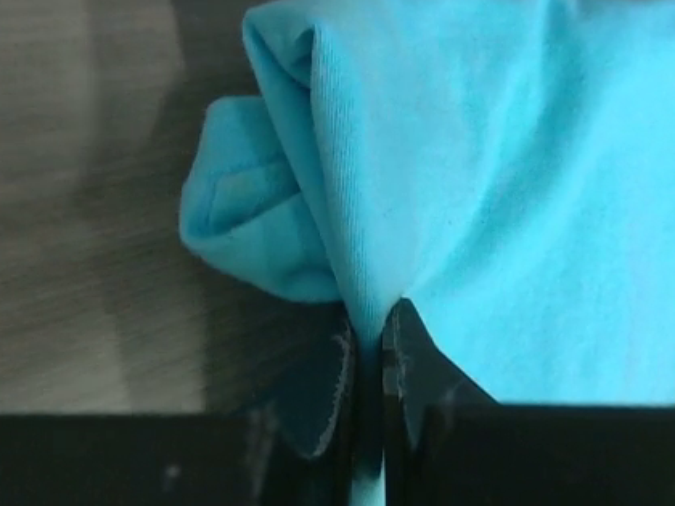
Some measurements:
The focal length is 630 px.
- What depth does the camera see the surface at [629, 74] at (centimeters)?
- Approximately 19.1 centimeters.
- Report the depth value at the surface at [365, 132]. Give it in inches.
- Approximately 5.4 inches.
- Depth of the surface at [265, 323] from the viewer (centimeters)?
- Approximately 18.0 centimeters.
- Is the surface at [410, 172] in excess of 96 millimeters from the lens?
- Yes.
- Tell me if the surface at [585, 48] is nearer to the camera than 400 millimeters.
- Yes.
